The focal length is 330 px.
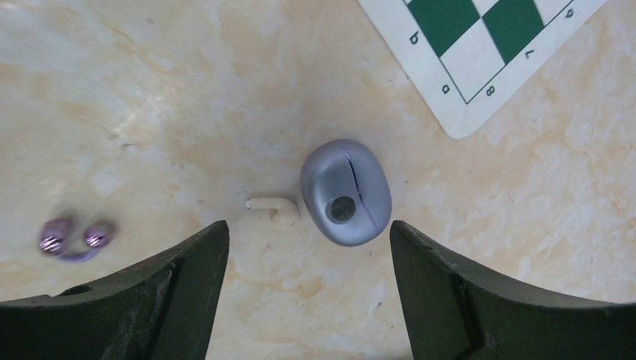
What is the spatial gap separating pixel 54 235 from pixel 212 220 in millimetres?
72

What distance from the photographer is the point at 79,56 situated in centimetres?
14.7

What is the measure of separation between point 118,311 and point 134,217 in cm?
12.3

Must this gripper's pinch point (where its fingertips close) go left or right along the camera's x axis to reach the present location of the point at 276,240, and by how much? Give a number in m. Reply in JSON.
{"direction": "left", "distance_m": 0.022}

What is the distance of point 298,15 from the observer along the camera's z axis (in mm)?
169

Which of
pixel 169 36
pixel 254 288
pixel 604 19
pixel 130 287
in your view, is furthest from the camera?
pixel 604 19

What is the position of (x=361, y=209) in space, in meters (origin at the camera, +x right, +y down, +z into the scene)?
(0.024, 0.015, 0.179)

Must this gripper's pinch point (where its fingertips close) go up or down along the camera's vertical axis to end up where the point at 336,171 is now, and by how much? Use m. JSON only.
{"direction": "up", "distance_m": 0.026}

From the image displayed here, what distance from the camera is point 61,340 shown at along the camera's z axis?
0.05 m

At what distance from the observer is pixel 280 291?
0.21 m

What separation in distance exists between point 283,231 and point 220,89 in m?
0.09

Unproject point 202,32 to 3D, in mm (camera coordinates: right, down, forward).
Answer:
(-57, -74, 158)

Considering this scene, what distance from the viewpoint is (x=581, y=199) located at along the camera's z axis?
0.27 m

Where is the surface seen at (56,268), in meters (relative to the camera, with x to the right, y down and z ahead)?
(-0.137, 0.045, 0.168)

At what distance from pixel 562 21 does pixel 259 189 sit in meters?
0.23

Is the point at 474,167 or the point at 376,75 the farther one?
the point at 474,167

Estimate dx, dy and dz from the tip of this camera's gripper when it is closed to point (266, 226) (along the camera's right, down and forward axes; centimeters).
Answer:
(-2.7, 0.6, 4.6)

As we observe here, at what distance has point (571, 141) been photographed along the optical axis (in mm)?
249

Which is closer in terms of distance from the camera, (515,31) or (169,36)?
(169,36)

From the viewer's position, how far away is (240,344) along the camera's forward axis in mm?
213

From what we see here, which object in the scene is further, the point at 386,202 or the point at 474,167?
the point at 474,167

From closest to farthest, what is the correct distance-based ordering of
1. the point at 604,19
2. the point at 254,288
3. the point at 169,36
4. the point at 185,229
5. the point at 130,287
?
the point at 130,287
the point at 169,36
the point at 185,229
the point at 254,288
the point at 604,19

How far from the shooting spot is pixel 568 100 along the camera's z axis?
23.8cm

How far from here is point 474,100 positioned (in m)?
0.21

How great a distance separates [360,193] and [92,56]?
0.14 meters

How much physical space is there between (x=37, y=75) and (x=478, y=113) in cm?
24.4

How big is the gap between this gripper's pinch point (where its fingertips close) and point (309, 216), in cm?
5.3
